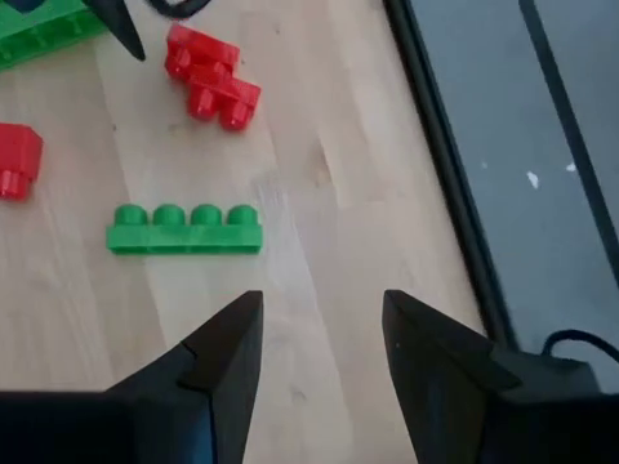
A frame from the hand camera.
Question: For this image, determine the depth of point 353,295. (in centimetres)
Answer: Close to 40.1 cm.

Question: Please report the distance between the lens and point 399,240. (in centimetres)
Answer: Around 42.1 cm.

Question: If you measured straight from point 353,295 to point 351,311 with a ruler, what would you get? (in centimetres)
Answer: Around 1.5 cm, point to point.

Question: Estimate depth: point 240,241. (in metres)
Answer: About 0.349 m from the camera.

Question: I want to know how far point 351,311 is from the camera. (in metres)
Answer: About 0.399 m from the camera.

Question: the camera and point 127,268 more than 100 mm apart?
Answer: yes

